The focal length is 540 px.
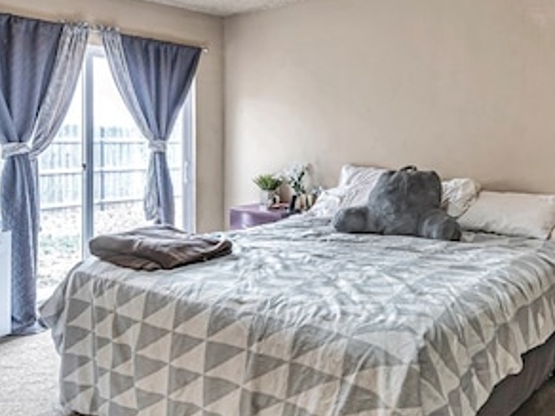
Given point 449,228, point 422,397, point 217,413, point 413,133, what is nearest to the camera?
point 422,397

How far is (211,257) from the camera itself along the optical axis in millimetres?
2637

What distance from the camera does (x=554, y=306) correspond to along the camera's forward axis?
239cm

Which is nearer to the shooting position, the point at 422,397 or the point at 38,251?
the point at 422,397

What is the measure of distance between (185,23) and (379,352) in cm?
397

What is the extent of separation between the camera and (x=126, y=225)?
477 cm

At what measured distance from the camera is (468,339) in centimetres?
179

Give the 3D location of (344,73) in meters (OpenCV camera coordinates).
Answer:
(0.53, -1.05, 4.11)

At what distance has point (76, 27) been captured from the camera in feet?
13.6

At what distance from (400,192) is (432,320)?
1.52m

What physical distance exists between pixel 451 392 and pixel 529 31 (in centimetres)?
235

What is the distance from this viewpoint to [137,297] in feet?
7.63

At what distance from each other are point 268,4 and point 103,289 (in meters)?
2.91

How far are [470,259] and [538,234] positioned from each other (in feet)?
2.09

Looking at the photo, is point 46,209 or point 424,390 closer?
point 424,390

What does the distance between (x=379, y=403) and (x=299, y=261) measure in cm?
107

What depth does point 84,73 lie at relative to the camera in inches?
174

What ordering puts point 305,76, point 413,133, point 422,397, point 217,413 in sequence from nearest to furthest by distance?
point 422,397
point 217,413
point 413,133
point 305,76

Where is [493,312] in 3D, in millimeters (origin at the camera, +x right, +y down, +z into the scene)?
(797, 383, 1951)

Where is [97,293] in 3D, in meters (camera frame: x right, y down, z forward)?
(-0.73, 0.34, 2.51)

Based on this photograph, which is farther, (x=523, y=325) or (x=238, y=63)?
(x=238, y=63)

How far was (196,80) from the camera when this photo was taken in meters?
4.99

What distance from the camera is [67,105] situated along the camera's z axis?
13.6 feet
